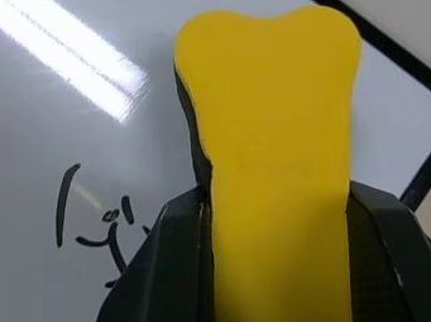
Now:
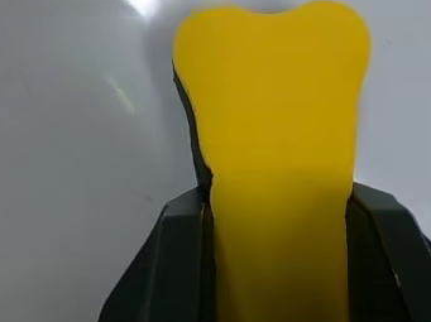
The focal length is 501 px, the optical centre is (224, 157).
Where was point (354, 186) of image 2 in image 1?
on the gripper
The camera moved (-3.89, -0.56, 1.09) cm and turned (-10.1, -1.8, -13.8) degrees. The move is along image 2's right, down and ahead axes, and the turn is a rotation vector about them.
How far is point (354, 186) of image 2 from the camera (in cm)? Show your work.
Same point in image 1: it moves with the camera, so can't triangulate
Depth by eye: about 9.4 cm
